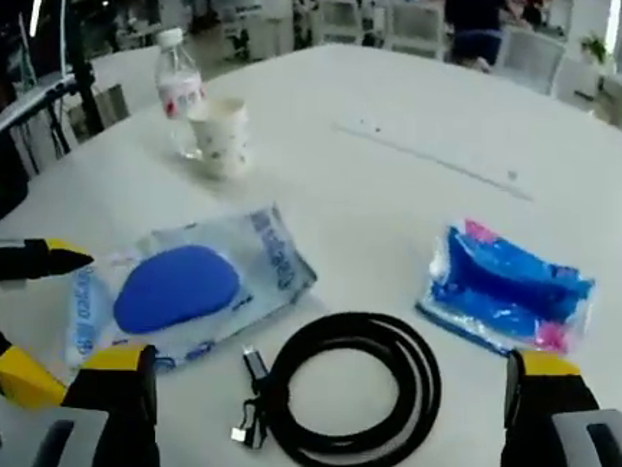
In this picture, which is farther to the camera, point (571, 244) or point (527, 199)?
point (527, 199)

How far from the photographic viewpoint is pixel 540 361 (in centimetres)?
7.3

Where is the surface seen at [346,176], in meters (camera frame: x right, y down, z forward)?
(0.040, -0.064, 0.333)

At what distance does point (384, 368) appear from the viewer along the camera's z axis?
181mm

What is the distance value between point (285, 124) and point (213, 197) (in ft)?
0.617

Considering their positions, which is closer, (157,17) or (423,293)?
(423,293)

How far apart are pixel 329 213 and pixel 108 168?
1.195 ft

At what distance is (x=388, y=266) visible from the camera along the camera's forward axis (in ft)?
0.790

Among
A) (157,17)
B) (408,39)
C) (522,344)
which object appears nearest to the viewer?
(522,344)

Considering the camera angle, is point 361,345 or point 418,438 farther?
point 361,345

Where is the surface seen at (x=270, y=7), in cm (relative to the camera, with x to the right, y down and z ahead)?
(-48.9, -253.1, 271.7)

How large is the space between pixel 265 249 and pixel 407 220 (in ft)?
0.442

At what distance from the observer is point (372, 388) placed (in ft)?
0.564

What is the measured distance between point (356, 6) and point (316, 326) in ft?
9.362

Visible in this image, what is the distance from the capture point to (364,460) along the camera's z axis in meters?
0.138

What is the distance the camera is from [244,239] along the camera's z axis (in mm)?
255

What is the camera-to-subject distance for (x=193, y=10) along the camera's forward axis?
12.188 feet

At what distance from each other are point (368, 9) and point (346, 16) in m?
0.238

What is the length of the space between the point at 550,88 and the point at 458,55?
30.46 inches

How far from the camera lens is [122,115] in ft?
5.093

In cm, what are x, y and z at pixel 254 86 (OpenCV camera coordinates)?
(-12.4, -31.5, 59.5)

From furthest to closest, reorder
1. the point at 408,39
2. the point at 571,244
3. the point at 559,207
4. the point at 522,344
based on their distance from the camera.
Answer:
the point at 408,39 > the point at 559,207 > the point at 571,244 > the point at 522,344

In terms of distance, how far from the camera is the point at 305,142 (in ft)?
1.291
